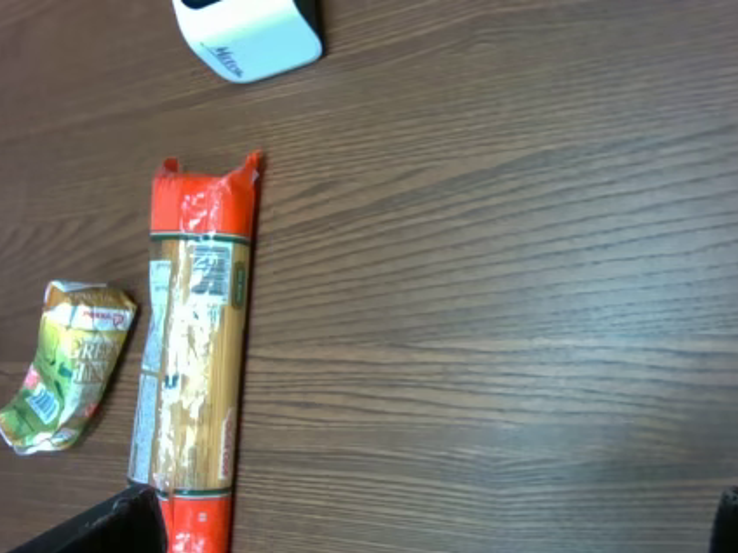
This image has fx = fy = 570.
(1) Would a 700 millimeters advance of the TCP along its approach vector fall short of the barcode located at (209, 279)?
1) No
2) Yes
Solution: 1) No
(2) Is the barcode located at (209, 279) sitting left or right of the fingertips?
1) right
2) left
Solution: 2) left
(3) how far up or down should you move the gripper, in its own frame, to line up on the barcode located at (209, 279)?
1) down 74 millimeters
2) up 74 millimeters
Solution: 1) down 74 millimeters
